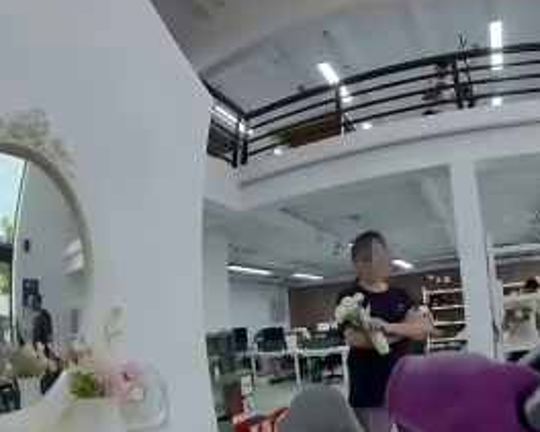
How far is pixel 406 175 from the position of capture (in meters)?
2.689

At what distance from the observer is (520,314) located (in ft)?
6.779

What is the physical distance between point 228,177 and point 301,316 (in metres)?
3.244

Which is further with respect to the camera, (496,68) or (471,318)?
(496,68)

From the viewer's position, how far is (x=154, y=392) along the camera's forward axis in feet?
2.494

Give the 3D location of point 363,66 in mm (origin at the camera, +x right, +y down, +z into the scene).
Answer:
(1205, -2291, 4587)

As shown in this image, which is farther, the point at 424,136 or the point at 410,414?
the point at 424,136

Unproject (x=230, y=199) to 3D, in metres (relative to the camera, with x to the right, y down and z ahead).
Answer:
(-0.429, -0.177, 3.685)

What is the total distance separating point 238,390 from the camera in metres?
4.223

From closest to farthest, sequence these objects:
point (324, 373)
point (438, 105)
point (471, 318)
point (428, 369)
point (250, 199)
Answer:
point (428, 369) → point (471, 318) → point (438, 105) → point (250, 199) → point (324, 373)

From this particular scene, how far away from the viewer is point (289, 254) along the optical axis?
18.564 ft

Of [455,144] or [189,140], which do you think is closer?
[189,140]

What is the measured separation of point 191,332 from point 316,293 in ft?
16.107

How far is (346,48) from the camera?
4392mm

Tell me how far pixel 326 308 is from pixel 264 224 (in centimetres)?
205.4

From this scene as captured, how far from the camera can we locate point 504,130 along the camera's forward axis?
2.162m

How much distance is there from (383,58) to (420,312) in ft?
14.069

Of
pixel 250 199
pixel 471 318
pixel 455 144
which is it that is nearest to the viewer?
pixel 471 318

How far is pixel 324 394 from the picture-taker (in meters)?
1.205

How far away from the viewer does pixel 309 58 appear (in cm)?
467.7

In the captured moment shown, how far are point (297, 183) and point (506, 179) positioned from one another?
235.3 centimetres

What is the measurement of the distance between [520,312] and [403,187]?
188.3 cm

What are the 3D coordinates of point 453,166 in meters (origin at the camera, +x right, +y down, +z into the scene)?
(1.471, -0.494, 2.359)
